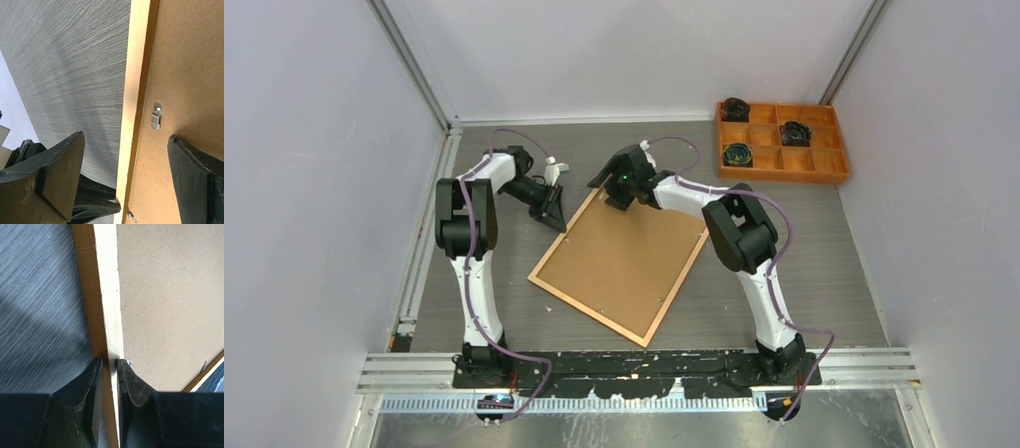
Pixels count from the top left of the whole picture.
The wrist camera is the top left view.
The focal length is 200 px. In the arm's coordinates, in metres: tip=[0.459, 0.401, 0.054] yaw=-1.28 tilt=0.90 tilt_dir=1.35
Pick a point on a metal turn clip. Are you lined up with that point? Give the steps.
Metal turn clip: pixel (156, 115)
Where the gripper would land if lowered straight down: (150, 126)
Error right in the image ≈ 0.006 m
Error up in the image ≈ 0.013 m
Image right, in the arm's axes = (cos(yaw), sin(yaw)) = (cos(-1.28), sin(-1.28)) = (0.287, -0.958)
Image up, in the arm's axes = (-sin(yaw), cos(yaw)) = (0.958, 0.287)
Move = error right * image right + error up * image up = 0.006 * (0.287, -0.958) + 0.013 * (0.958, 0.287) = (0.014, -0.002) m
New position = tip + move = (0.459, 0.401) + (0.014, -0.002) = (0.473, 0.399) m
Distance to move = sqrt(0.014^2 + (-0.002)^2) = 0.014 m
Lined up (within 0.02 m)? 0.014 < 0.02, so yes
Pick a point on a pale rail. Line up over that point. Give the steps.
Pale rail: pixel (137, 70)
Where the gripper would land if lowered straight down: (150, 126)
Error right in the image ≈ -0.010 m
Error up in the image ≈ 0.046 m
Image right, in the arm's axes = (cos(yaw), sin(yaw)) = (cos(-1.28), sin(-1.28)) = (0.287, -0.958)
Image up, in the arm's axes = (-sin(yaw), cos(yaw)) = (0.958, 0.287)
Move = error right * image right + error up * image up = -0.010 * (0.287, -0.958) + 0.046 * (0.958, 0.287) = (0.041, 0.023) m
New position = tip + move = (0.459, 0.401) + (0.041, 0.023) = (0.500, 0.424) m
Distance to move = sqrt(0.041^2 + 0.023^2) = 0.047 m
Lined up before moving (within 0.02 m)? 0.047 >= 0.02, so no
